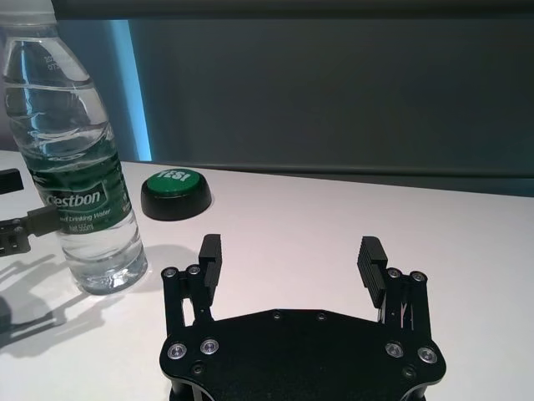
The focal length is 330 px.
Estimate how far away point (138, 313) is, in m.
0.26
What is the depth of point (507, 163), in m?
0.71
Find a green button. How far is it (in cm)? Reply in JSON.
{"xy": [177, 181], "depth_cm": 38.4}
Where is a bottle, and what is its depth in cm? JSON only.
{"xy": [56, 112], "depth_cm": 20.6}
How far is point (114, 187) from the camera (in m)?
0.25
